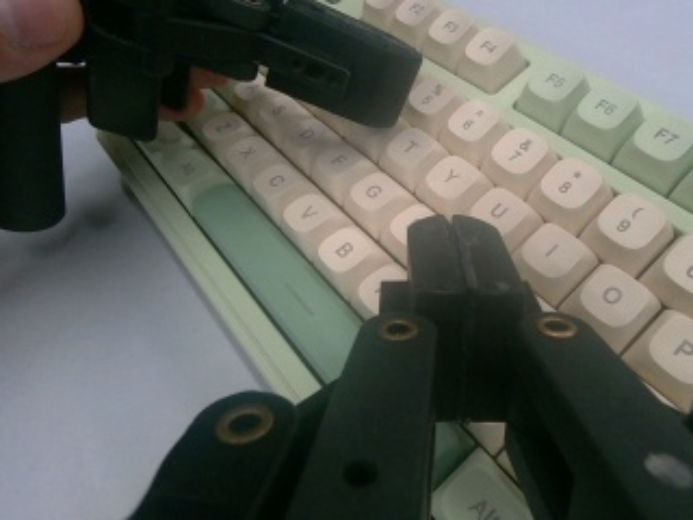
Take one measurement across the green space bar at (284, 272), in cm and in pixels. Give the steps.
True size ~ 1.8 cm
Opposite edges: (256, 296), (305, 256)
Size in the image = sqrt((305 - 256)**2 + (296 - 256)**2) = 63 px
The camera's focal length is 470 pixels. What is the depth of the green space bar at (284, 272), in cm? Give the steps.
Depth = focal length * true size / size in the image = 470 * 1.8 / 63 = 13.4 cm
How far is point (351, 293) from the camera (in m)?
0.13
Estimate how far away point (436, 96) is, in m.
0.15
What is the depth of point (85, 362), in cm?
16.0
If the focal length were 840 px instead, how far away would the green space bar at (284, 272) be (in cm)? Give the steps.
Depth = focal length * true size / size in the image = 840 * 1.8 / 63 = 24.0 cm
